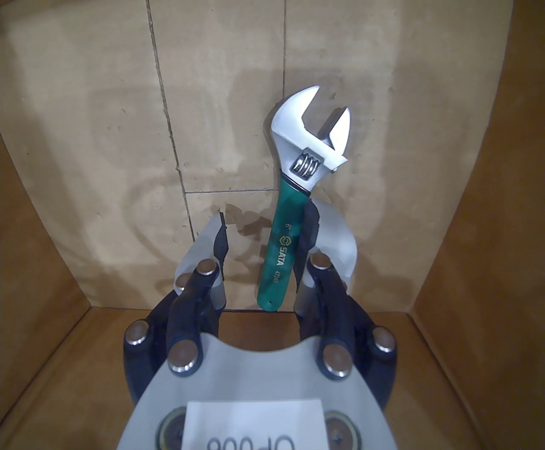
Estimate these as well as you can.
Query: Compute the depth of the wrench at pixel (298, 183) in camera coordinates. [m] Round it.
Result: ~0.12 m
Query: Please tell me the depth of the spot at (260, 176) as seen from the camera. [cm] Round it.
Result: ~12 cm
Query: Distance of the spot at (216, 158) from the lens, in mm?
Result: ~120 mm
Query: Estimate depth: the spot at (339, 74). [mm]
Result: ~97 mm
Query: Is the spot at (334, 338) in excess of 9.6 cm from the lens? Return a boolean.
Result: false
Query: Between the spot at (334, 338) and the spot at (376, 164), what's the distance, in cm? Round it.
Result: ~10 cm
